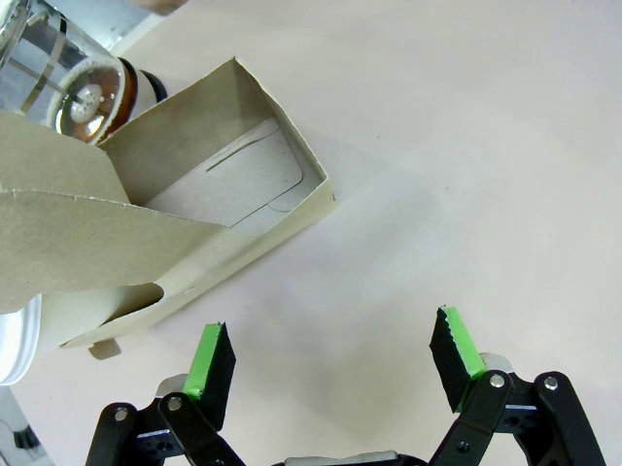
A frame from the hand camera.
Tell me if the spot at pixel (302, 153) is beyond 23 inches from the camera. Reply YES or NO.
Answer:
NO
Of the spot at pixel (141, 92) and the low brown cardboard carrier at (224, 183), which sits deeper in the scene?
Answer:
the low brown cardboard carrier at (224, 183)
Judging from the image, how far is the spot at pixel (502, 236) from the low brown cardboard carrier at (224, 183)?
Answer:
8.0 inches
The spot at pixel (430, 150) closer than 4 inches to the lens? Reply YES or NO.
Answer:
NO
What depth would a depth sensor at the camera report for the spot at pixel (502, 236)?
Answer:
8.7 inches
